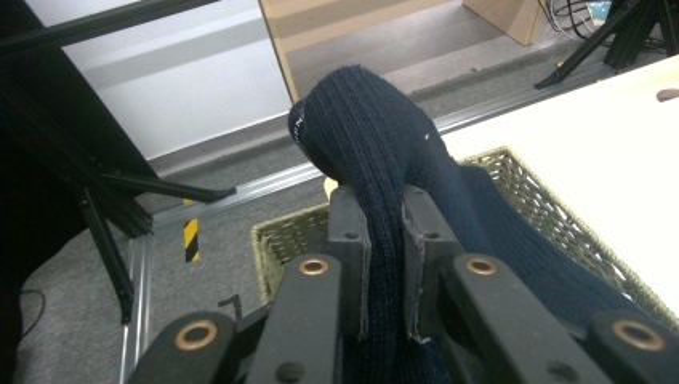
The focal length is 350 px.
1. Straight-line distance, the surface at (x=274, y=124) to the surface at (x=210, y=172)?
Around 34 cm.
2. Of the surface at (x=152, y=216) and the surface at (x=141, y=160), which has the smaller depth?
Looks like the surface at (x=141, y=160).
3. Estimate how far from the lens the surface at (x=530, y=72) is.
Somewhere near 155 cm.
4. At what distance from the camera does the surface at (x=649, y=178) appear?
Estimated at 42 cm.
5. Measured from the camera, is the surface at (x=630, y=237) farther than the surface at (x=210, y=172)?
Nope
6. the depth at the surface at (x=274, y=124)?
The camera is 151 cm from the surface at (x=274, y=124).
